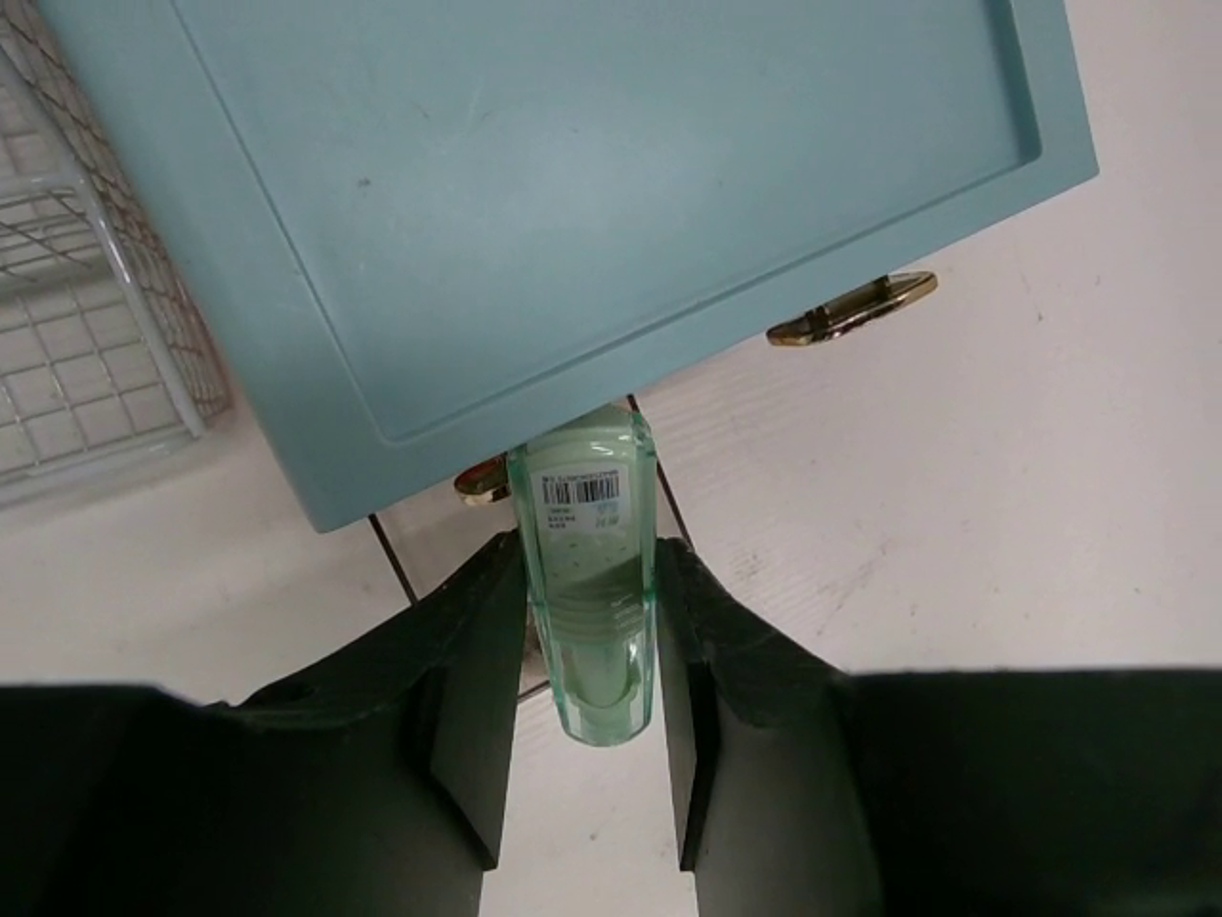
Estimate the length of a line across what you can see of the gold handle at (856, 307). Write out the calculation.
Real span: about 3.9 cm
Edge pixels: (776, 345), (932, 273)
Span in pixels = sqrt((932 - 776)^2 + (345 - 273)^2) = 172 px
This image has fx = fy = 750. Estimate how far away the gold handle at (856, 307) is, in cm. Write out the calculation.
Depth = focal length * real span / span in pixels = 750 * 3.9 / 172 = 17.0 cm
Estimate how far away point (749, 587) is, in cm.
30.6
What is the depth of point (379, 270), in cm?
11.0
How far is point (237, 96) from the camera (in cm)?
10.1
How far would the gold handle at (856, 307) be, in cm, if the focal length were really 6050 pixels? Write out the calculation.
Depth = focal length * real span / span in pixels = 6050 * 3.9 / 172 = 137.2 cm
